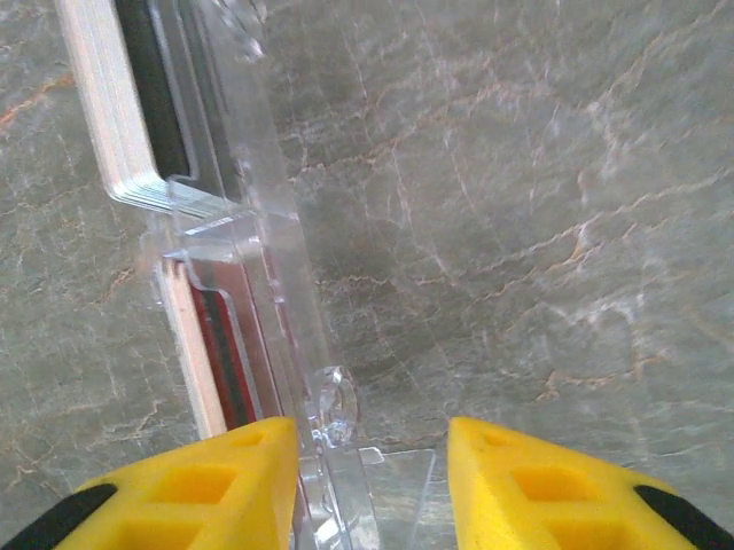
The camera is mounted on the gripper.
Could you tell me the side and height adjustment to line the gripper up with the black card at (151,92)? Move 5.3 cm left and 6.5 cm up.
tcp to the black card at (151,92) along the approach axis, how far Approx. 4.5 cm.
